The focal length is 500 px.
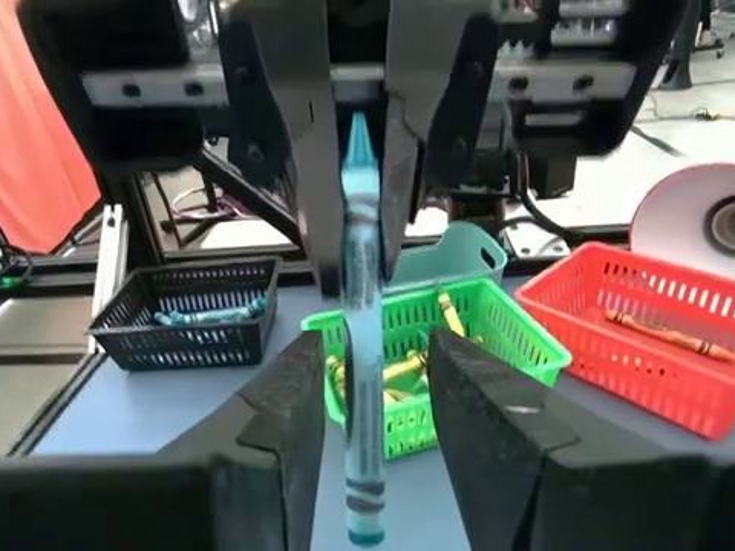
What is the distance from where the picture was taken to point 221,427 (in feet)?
0.208

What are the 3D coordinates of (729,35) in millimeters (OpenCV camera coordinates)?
(3410, -2268, 4976)

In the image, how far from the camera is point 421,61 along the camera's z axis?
0.132 meters

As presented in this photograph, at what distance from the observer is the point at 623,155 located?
3042 mm

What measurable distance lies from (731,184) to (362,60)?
0.404 metres

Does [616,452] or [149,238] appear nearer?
[616,452]

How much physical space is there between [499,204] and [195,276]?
31.0cm

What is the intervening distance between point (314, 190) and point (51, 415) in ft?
1.280

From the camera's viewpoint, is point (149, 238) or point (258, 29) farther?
point (149, 238)

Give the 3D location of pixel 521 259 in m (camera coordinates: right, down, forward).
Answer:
(0.147, -0.016, 0.497)

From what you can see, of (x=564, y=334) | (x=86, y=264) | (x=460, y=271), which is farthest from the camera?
(x=86, y=264)

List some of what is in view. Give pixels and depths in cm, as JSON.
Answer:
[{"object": "teal crayon", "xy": [359, 381], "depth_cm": 11.2}]

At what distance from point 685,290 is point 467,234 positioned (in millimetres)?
176

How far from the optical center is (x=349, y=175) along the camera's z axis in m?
0.113

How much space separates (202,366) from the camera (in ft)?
1.378

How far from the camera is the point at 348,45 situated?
14.6cm

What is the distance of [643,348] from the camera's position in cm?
31.5

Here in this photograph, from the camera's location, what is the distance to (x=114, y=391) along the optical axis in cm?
40.7
